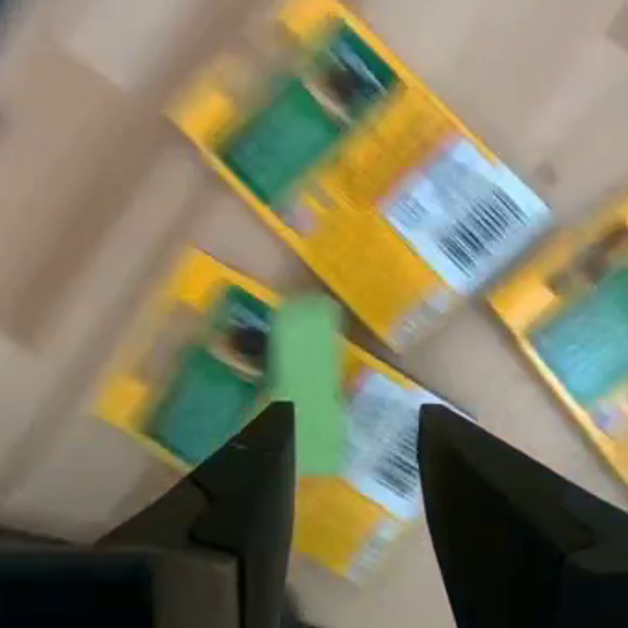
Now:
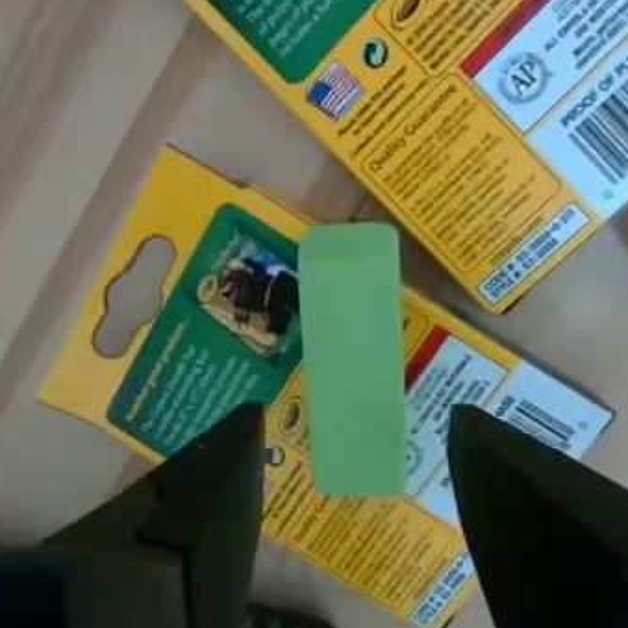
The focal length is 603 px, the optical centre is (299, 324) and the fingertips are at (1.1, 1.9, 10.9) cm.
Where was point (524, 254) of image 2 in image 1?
[418, 319]
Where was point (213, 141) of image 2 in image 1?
[222, 246]
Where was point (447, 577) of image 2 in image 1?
[372, 541]
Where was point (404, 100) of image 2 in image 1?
[342, 225]
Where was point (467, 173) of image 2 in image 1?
[381, 269]
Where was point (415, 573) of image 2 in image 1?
[348, 538]
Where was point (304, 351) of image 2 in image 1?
[280, 379]
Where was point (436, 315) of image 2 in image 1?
[363, 357]
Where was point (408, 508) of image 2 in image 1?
[341, 488]
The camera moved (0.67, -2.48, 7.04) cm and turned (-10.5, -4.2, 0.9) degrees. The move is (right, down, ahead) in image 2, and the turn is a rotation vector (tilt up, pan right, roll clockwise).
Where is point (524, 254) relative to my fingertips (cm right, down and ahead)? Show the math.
Match in image 1: (418, 319)
Lens distortion: small
Corrected for the turn = (418, 319) rotated by (10.5, 4.2, -0.9) degrees = (467, 204)
Disparity in x = 467 - 524 = -57 px
Pixels from centre = 467 - 299 = 168 px
Depth = (focal length * move right - pixels from centre * move ahead) / disparity = (603 * 0.67 - 168 * 7.04) / (-57) = (404.01 - 1182.72) / (-57) = -778.71 / (-57) = 13.7 cm
Right of the camera = (x - centre x) * depth / focal length = (524 - 299) * 13.7 / 603 = 5.1 cm
Down from the camera = (y - centre y) * depth / focal length = (254 - 324) * 13.7 / 603 = -1.6 cm
From the fingertips = (right, down, depth) - fingertips = (5.1, -1.6, 13.7) - (1.1, 1.9, 10.9) = (4.0, -3.5, 2.8) cm
Between the fingers? no
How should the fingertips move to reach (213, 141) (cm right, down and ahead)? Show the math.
Match in image 1: (222, 246)
Lens distortion: small
Corrected for the turn = (222, 246) rotated by (10.5, 4.2, -0.9) degrees = (262, 131)
Disparity in x = 262 - 213 = 49 px
Pixels from centre = 262 - 299 = -37 px
Depth = (focal length * move right - pixels from centre * move ahead) / disparity = (603 * 0.67 - (-37) * 7.04) / 49 = (404.01 - (-260.48)) / 49 = 664.49 / 49 = 13.6 cm
Right of the camera = (x - centre x) * depth / focal length = (213 - 299) * 13.6 / 603 = -1.9 cm
Down from the camera = (y - centre y) * depth / focal length = (141 - 324) * 13.6 / 603 = -4.1 cm
From the fingertips = (right, down, depth) - fingertips = (-1.9, -4.1, 13.6) - (1.1, 1.9, 10.9) = (-3.0, -6.0, 2.7) cm
Between the fingers? no
